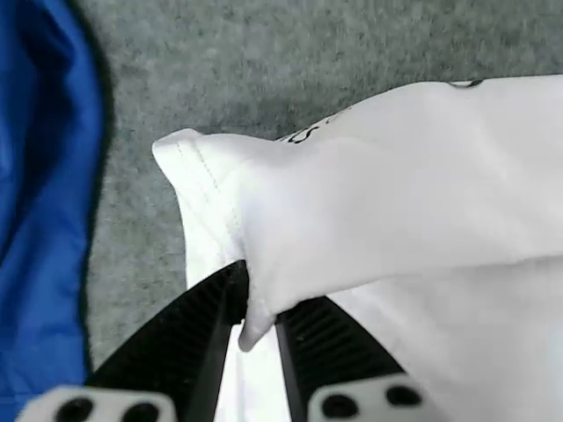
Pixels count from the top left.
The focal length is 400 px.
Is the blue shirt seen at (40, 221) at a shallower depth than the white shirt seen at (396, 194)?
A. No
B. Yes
A.
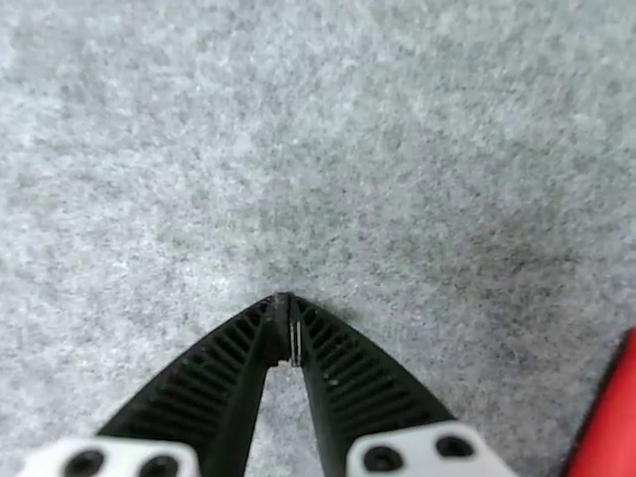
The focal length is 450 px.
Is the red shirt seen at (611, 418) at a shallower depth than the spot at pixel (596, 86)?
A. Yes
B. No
B.
